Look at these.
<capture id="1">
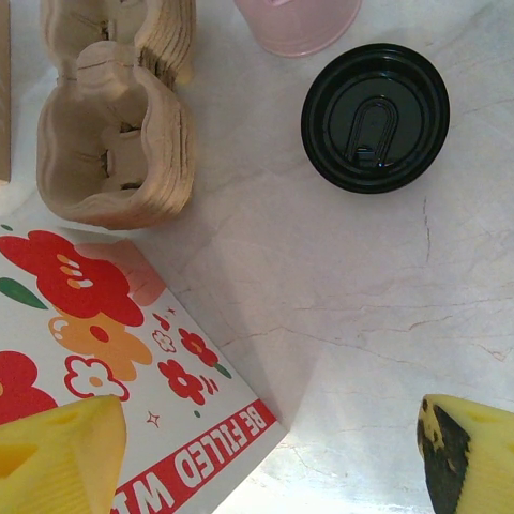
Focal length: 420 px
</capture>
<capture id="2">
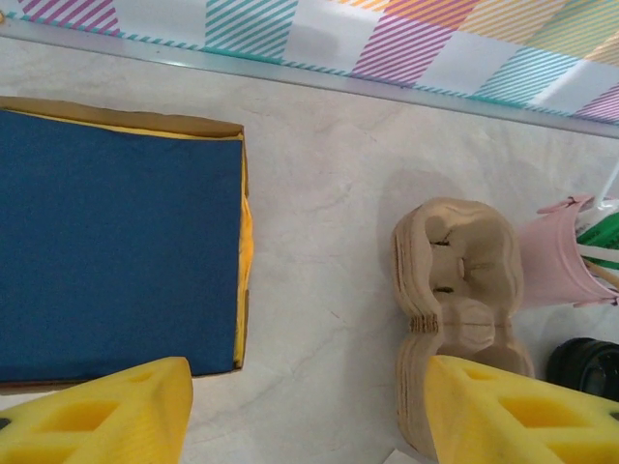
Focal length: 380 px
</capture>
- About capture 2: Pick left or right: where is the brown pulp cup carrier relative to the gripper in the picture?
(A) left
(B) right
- B
